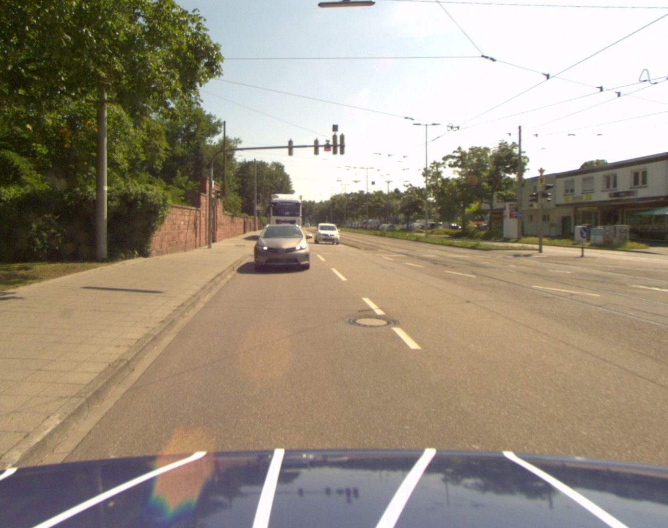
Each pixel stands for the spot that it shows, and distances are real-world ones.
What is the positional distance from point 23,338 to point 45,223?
9.00 metres

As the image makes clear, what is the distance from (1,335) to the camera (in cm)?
555

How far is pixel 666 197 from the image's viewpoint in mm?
36855

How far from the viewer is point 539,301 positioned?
407 inches

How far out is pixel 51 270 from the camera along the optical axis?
11745 millimetres

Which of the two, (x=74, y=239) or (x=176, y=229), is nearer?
(x=74, y=239)

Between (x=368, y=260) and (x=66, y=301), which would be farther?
(x=368, y=260)

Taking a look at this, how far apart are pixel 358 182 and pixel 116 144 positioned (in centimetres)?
2895

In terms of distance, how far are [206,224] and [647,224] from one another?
37.7 meters

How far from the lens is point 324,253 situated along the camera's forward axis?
2290 cm

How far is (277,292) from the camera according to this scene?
10.4 meters

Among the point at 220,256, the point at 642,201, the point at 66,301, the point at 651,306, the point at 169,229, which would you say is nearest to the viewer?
the point at 66,301

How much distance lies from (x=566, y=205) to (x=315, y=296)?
4802 centimetres

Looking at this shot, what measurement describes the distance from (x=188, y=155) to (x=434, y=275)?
5545 centimetres

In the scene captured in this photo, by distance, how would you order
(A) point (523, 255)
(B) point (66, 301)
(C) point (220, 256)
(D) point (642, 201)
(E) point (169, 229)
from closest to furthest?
(B) point (66, 301) → (E) point (169, 229) → (C) point (220, 256) → (A) point (523, 255) → (D) point (642, 201)

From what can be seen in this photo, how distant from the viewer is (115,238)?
1436 centimetres

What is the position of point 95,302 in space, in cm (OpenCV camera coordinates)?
(-445, 71, 788)

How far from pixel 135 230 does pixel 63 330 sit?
8519 mm

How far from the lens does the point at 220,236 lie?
96.3ft

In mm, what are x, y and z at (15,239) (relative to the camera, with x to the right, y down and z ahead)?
(-9270, -671, 11859)

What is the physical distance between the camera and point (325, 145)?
23.0 m

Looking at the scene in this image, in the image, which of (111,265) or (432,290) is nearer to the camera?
(432,290)

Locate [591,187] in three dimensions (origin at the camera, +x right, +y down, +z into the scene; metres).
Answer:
(23.96, -7.52, 45.29)
